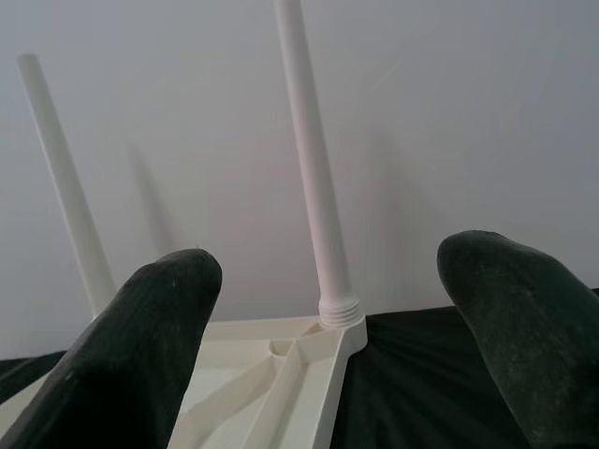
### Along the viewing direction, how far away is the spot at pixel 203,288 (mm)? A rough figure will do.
Approximately 90mm.

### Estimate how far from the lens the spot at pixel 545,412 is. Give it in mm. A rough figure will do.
It's about 64mm away.

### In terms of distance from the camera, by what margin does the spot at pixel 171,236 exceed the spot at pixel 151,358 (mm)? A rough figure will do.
It's 551mm deeper.

